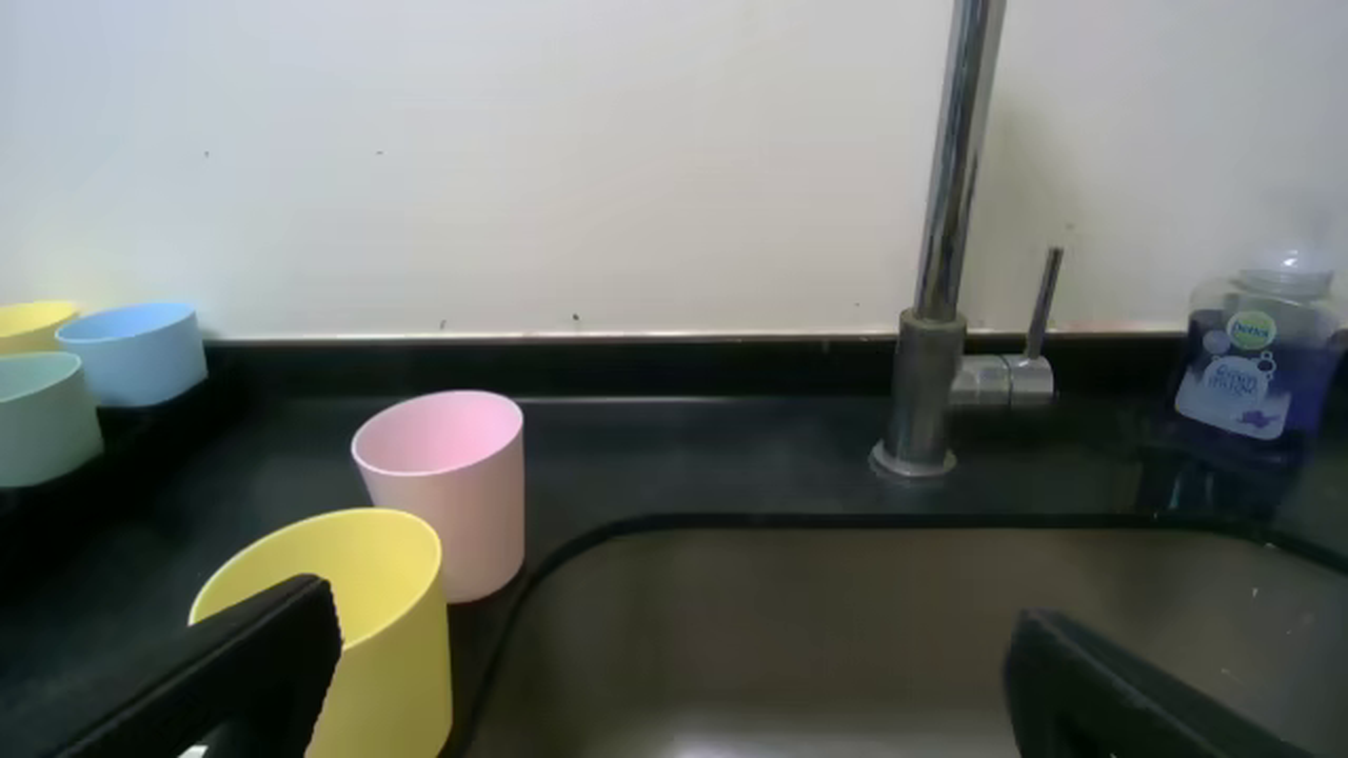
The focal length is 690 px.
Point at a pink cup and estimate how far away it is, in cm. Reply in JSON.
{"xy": [437, 451], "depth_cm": 33.9}
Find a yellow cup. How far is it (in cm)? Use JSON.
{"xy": [367, 548], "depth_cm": 26.1}
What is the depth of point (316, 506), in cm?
40.2
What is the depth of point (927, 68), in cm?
41.0
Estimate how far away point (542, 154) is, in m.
0.443
